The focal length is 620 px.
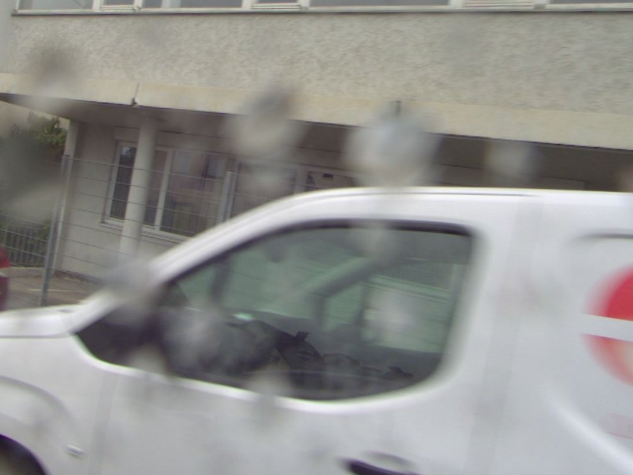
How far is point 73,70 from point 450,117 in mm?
6270

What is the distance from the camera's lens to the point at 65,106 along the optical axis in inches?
395

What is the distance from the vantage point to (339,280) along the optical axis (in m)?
1.78

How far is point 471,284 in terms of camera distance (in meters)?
1.63

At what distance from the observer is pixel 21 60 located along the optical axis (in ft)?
34.0

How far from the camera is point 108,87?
29.8 feet

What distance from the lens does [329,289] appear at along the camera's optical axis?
1788 mm

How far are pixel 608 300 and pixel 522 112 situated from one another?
5833mm

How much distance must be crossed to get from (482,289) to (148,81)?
28.4ft

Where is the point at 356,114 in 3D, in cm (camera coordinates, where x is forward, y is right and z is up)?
(765, 46, 143)

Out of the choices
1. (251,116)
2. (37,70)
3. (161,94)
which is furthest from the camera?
(37,70)

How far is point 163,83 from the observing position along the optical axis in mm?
9185

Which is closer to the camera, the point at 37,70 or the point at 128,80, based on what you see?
the point at 128,80

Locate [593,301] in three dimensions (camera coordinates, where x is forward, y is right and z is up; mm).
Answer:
(1592, 645, -144)

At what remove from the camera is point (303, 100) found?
790 centimetres

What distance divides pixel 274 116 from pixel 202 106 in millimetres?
1136

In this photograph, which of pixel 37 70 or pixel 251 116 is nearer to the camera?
pixel 251 116

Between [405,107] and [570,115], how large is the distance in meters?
1.68

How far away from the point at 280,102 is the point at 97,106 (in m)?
3.24

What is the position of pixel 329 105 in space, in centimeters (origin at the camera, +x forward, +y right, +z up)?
(774, 14, 156)

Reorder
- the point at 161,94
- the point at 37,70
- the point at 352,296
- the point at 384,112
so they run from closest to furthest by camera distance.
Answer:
the point at 352,296 → the point at 384,112 → the point at 161,94 → the point at 37,70

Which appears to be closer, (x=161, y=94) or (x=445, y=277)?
(x=445, y=277)

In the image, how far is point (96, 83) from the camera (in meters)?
9.20
